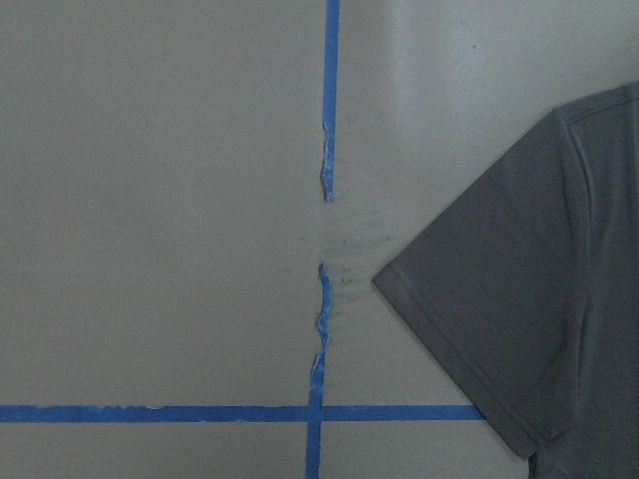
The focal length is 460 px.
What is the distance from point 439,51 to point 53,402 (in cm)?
37.5

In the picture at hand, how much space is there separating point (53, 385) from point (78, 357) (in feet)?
0.07

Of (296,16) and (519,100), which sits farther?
(519,100)

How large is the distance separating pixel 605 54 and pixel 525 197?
166mm

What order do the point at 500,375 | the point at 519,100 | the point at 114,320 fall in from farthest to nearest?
the point at 519,100, the point at 500,375, the point at 114,320

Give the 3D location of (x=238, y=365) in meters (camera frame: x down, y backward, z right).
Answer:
(0.082, -0.309, -0.055)

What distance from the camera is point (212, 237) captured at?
31.7 centimetres

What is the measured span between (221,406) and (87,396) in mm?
82

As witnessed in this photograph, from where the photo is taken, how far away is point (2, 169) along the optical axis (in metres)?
0.29

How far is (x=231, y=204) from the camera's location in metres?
0.32

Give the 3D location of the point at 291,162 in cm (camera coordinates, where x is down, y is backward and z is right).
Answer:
(-5.8, -33.7, -2.1)

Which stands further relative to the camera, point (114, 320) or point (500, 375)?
point (500, 375)

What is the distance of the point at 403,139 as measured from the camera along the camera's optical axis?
0.36 m

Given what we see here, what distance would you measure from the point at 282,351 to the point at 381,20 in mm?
268

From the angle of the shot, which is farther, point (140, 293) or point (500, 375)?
point (500, 375)

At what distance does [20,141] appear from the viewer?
299 millimetres

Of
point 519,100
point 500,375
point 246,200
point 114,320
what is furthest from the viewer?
point 519,100

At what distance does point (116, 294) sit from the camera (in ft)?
0.98

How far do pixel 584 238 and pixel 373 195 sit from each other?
184 millimetres

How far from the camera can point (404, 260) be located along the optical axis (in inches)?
13.60

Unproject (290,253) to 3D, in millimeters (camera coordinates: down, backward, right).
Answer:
(8, -328, -21)

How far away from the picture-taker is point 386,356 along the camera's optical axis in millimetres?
333

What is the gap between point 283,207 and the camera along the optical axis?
0.33 m
